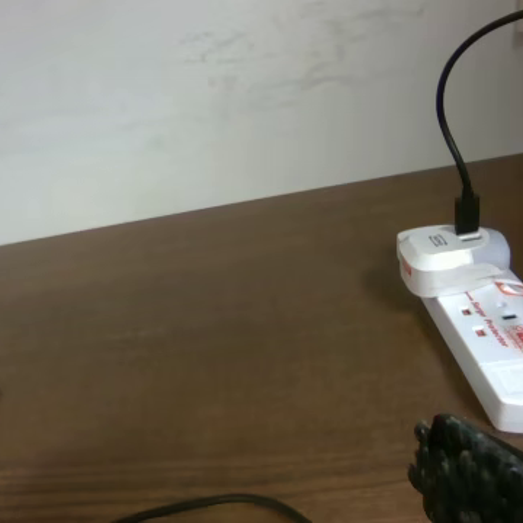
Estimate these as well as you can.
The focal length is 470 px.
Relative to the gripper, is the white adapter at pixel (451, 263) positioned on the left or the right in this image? right
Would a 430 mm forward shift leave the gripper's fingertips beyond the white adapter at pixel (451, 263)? yes
